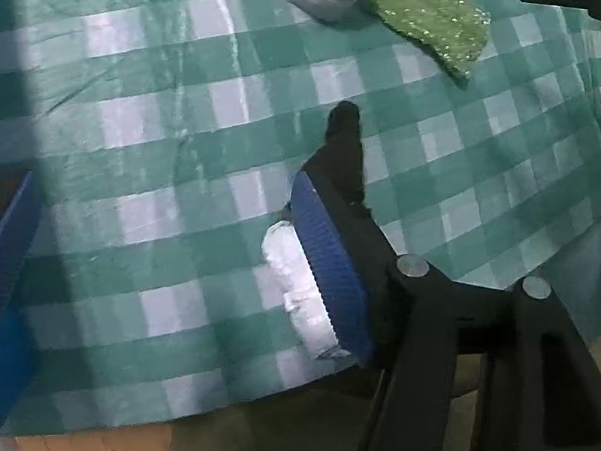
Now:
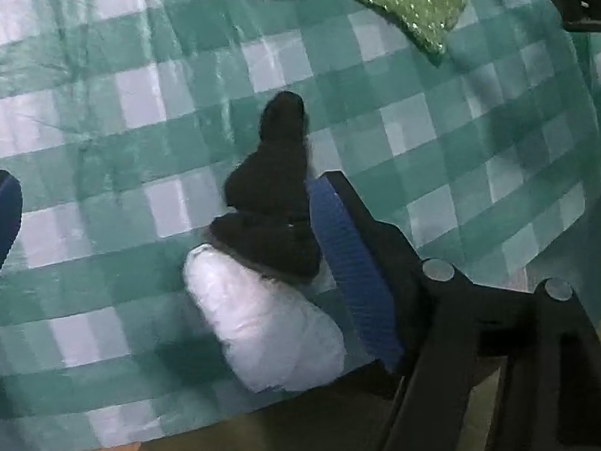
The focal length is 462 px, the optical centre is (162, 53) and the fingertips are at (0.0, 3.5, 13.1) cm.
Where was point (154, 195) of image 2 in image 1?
[237, 184]
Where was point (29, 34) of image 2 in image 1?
[137, 47]
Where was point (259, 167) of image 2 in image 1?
[323, 164]
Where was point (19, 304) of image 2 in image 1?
[112, 277]
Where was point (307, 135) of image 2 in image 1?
[361, 140]
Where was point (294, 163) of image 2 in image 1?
[351, 162]
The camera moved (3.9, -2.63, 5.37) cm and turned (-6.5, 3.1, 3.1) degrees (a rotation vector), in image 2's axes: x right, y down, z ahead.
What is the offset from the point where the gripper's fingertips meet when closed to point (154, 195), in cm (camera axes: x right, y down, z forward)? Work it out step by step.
Same point in image 1: (237, 184)
Lens distortion: small
Without the rotation = (237, 184) rotated by (6.5, -3.1, -3.1) degrees = (215, 125)
Parallax in y = 125 − 195 = -70 px
Pixels from centre = 125 − 53 = 72 px
Depth = (focal length × move down − pixels from centre × move ahead) / parallax = (462 × (-2.63) − 72 × 5.37) / (-70) = (-1215.06 − 386.64) / (-70) = -1601.7 / (-70) = 22.9 cm
Right of the camera ≈ -0.4 cm
Down from the camera ≈ 7.3 cm
Offset = (right, down, depth) − fingertips = (-0.4, 7.3, 22.9) − (0.0, 3.5, 13.1) = (-0.4, 3.8, 9.8) cm
Would closing now pinch that exact spot? no
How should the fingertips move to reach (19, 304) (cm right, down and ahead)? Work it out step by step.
Same point in image 1: (112, 277)
Lens distortion: too large to triangulate
Depth by eye ≈ 20.9 cm
Right of the camera ≈ -7.5 cm
Down from the camera ≈ 13.2 cm
Offset = (right, down, depth) − fingertips = (-7.5, 13.2, 20.9) − (0.0, 3.5, 13.1) = (-7.5, 9.7, 7.8) cm
Would closing now pinch that exact spot? no
